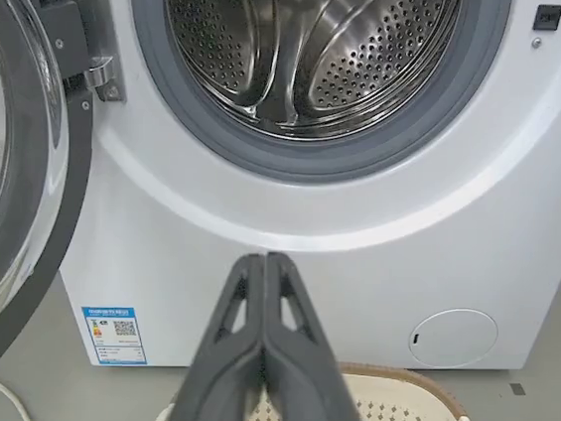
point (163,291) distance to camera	59.3 cm
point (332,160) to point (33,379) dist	53.9 cm
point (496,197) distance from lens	51.6 cm
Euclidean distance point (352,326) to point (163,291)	24.4 cm
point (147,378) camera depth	68.5 cm
